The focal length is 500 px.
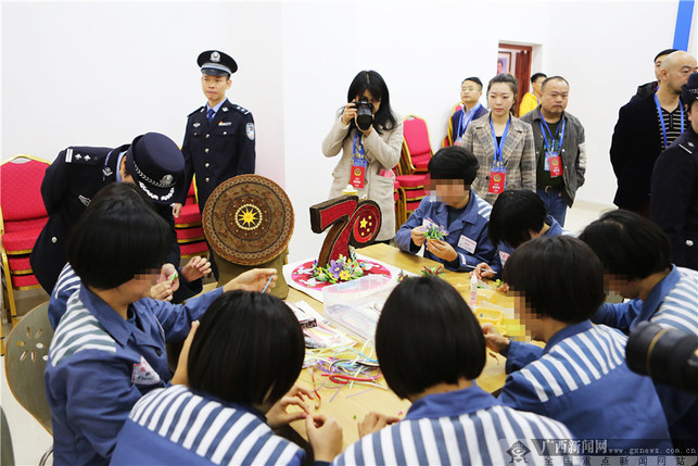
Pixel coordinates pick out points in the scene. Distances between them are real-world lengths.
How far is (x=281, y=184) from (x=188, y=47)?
60.8 inches

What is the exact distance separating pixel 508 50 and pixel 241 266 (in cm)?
614

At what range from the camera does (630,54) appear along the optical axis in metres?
5.99

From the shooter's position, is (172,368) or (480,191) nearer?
(172,368)

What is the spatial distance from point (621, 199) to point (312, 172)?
7.84ft

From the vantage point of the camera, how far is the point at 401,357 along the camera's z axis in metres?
0.91

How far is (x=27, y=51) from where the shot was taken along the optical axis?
379 cm

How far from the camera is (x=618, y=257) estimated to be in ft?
4.42

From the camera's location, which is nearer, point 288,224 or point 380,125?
point 288,224

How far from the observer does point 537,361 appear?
43.5 inches

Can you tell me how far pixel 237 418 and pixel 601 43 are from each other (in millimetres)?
6930

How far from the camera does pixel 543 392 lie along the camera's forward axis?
1057 mm

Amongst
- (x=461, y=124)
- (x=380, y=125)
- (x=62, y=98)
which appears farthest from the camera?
(x=461, y=124)

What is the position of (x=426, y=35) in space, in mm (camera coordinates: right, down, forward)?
(835, -2141, 5379)

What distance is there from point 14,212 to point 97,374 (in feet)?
10.2

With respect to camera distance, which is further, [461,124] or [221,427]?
[461,124]

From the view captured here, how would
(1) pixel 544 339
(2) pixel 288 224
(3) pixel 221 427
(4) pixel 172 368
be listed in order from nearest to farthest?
(3) pixel 221 427
(1) pixel 544 339
(4) pixel 172 368
(2) pixel 288 224

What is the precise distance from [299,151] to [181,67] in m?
1.36

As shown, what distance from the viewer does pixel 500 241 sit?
194 cm

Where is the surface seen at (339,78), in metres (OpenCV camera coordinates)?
(-0.08, -1.32, 4.25)

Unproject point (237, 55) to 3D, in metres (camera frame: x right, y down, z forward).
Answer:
(-1.03, -1.62, 4.55)

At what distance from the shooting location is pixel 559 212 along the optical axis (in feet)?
11.7

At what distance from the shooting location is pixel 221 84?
3.65 metres
